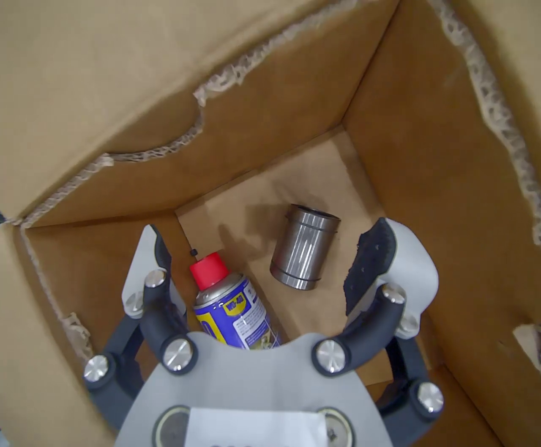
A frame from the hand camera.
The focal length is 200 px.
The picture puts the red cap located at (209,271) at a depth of 8 in.
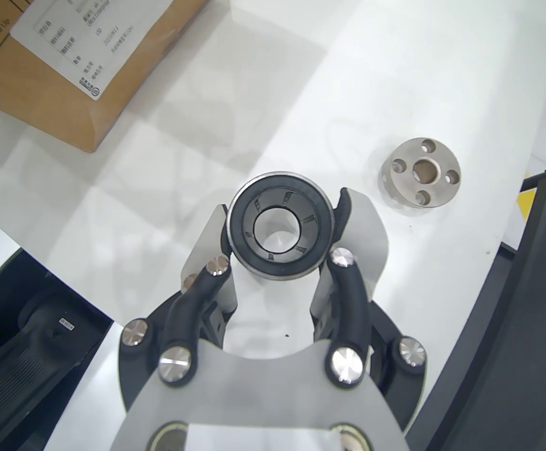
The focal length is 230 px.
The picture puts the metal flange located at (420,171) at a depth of 7 in.
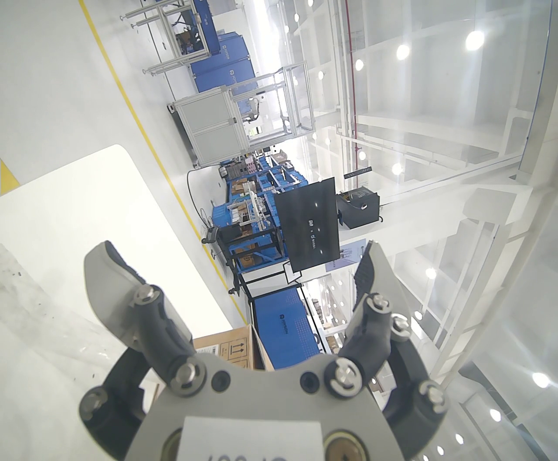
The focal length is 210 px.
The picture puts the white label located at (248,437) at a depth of 2 in.
